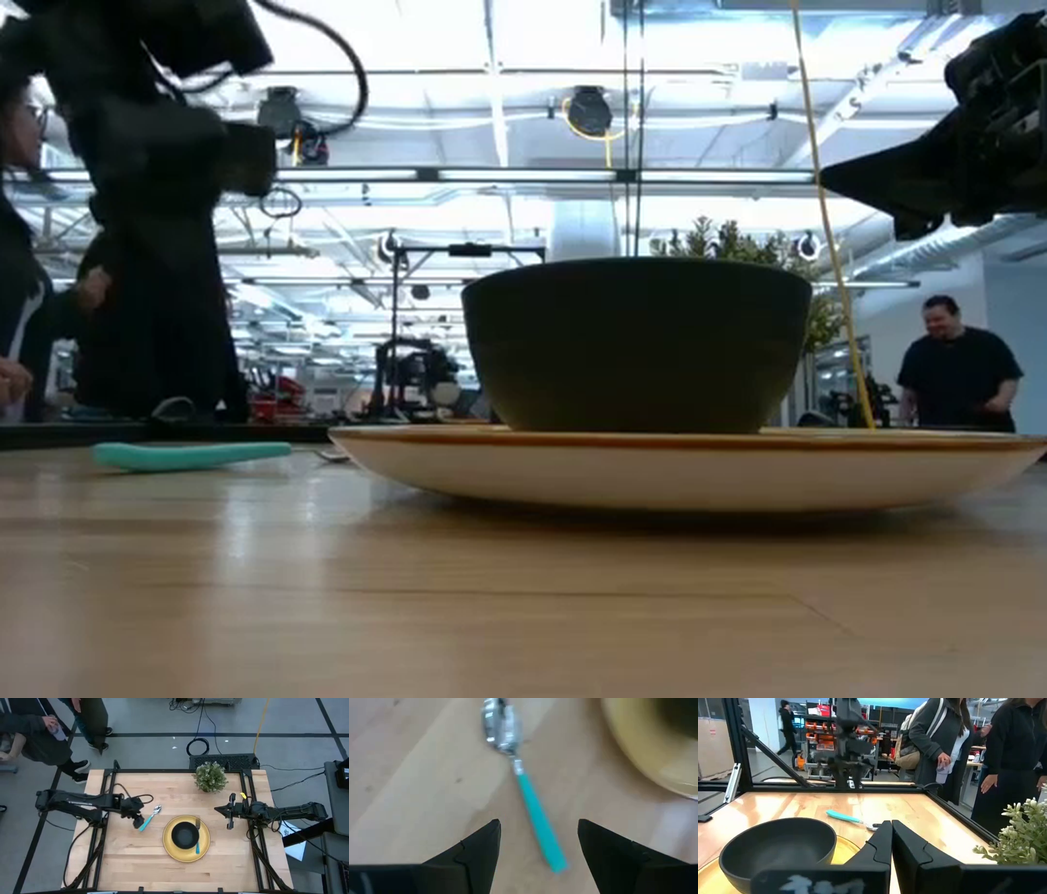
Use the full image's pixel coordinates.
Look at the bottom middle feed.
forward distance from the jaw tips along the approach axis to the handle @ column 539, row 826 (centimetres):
8
